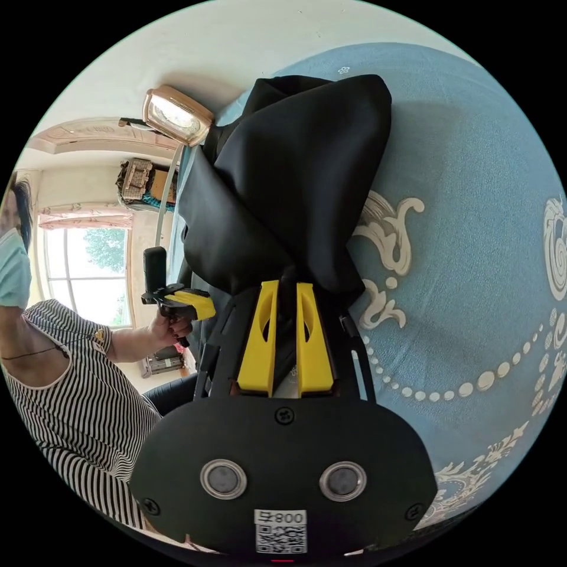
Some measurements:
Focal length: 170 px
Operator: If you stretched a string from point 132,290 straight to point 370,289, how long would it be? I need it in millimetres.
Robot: about 3953 millimetres
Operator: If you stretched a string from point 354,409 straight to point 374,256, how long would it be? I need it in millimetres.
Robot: about 146 millimetres
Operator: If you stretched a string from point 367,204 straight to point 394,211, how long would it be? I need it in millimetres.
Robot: about 31 millimetres
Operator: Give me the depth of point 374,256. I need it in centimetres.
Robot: about 15.1 centimetres
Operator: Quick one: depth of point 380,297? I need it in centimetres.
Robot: about 14.9 centimetres
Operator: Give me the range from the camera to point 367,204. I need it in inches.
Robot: about 5.9 inches
